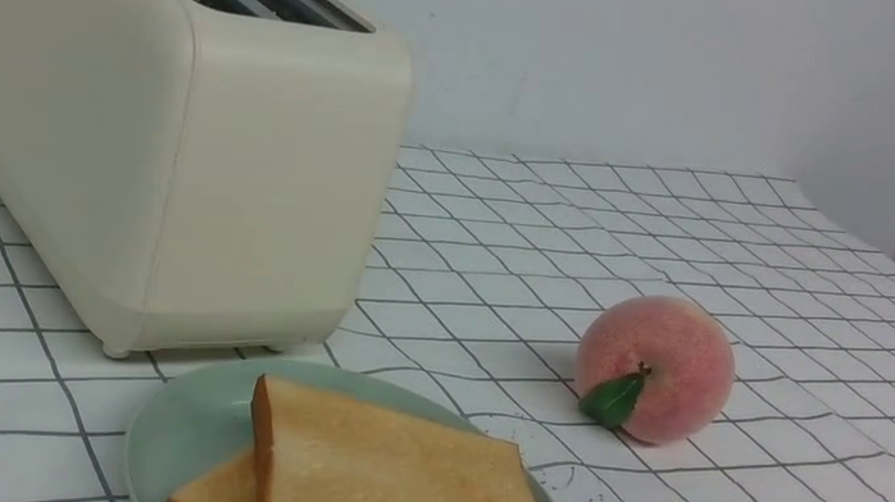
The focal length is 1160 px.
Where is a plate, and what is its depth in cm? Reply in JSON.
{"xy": [194, 427], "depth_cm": 49.2}
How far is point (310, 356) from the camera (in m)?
0.58
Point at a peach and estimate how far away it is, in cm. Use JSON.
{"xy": [655, 369], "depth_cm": 57.2}
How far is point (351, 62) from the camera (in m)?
0.49
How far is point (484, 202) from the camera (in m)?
0.86
